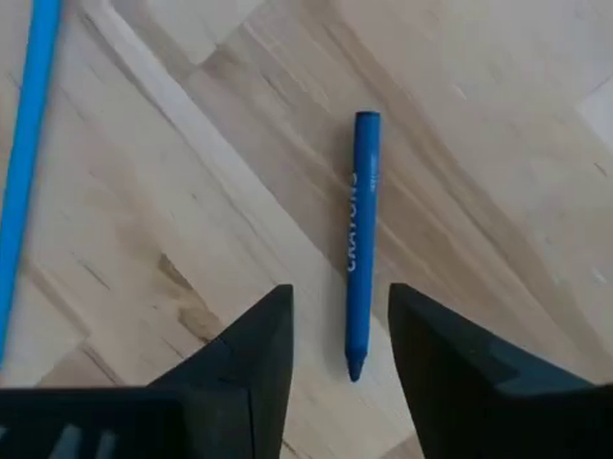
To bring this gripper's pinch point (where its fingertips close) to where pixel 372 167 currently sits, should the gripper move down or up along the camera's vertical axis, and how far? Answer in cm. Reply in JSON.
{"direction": "up", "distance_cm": 3.8}

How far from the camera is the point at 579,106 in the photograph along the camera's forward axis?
12.2cm

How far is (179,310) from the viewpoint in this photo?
150mm

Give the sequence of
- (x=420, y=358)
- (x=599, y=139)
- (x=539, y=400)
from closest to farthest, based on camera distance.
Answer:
(x=539, y=400), (x=420, y=358), (x=599, y=139)

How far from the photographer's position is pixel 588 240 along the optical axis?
127 mm

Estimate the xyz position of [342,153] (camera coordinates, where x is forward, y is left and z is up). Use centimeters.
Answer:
(13.4, -1.2, 2.5)

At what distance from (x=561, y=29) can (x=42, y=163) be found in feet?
0.579

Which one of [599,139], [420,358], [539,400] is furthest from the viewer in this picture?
[599,139]

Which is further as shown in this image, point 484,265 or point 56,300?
point 56,300

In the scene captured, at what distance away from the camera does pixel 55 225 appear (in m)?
0.152

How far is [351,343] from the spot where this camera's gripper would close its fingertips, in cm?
3.4

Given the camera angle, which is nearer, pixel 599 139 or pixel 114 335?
pixel 599 139

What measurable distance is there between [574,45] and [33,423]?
150 millimetres

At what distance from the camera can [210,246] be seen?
0.145 meters

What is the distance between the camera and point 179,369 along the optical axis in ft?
0.205

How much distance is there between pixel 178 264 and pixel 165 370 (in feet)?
0.136

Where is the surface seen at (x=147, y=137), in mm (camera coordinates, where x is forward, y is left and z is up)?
(142, 55, 32)

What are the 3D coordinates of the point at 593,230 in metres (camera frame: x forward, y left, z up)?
(0.126, -0.088, 0.000)

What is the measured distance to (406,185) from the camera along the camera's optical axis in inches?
5.21

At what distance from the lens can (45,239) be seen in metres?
0.153

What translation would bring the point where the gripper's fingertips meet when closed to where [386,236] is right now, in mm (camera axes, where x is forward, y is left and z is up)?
(26, -16, 17)

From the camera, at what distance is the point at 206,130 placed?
0.139 meters

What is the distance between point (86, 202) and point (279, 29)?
0.298 feet

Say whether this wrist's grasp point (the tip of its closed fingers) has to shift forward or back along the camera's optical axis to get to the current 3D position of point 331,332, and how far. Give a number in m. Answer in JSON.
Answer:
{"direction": "forward", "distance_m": 0.033}

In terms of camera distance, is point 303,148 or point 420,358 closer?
point 420,358

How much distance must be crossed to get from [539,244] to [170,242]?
122 mm

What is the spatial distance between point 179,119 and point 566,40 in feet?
0.401
